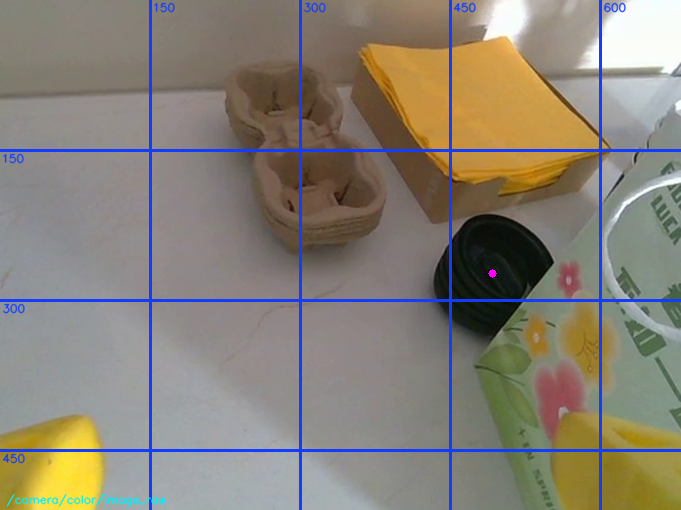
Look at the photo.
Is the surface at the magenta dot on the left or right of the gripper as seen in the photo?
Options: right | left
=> right
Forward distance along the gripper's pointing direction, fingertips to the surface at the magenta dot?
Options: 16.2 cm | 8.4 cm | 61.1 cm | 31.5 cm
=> 31.5 cm
